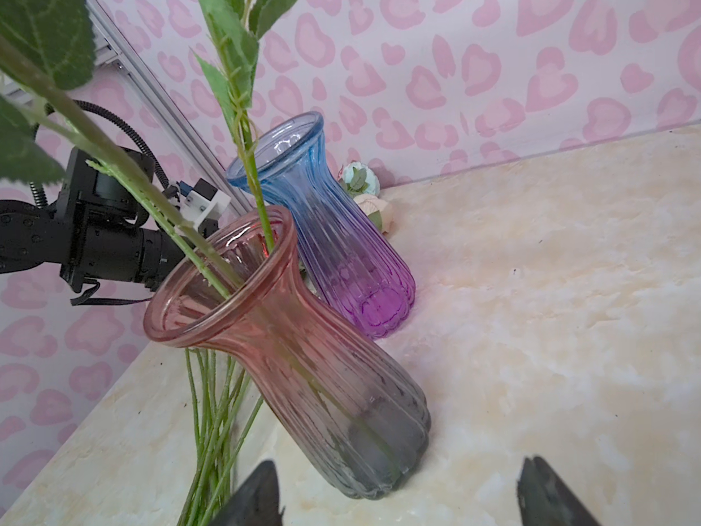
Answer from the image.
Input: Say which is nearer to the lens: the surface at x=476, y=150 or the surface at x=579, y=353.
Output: the surface at x=579, y=353
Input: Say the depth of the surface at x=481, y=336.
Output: 0.363 m
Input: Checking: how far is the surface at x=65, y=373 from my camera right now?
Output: 0.727 m
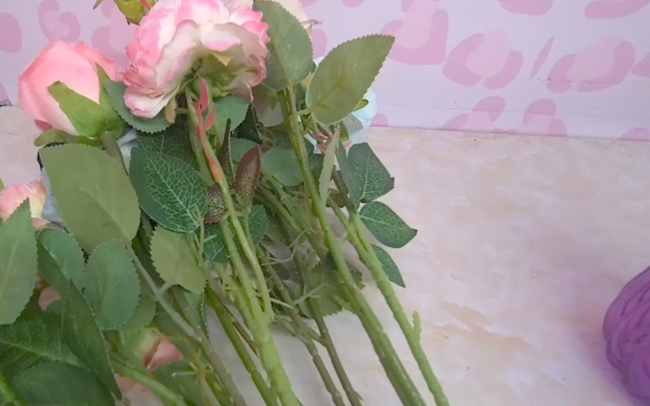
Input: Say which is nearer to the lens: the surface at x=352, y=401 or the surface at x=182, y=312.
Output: the surface at x=182, y=312
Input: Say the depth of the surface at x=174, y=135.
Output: 0.215 m
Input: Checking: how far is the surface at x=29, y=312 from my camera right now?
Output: 0.159 m
